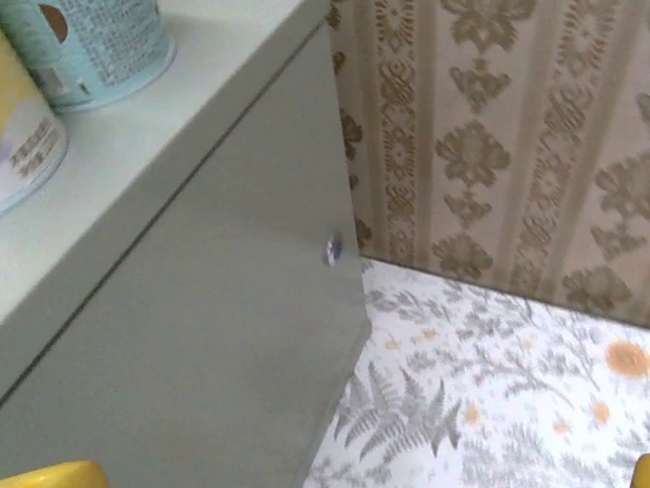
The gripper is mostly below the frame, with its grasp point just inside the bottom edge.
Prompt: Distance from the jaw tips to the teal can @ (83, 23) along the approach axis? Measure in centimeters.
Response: 14.8

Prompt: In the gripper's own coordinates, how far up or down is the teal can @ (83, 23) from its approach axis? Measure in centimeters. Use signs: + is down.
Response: -7.8

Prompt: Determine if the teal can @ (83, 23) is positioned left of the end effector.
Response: Yes

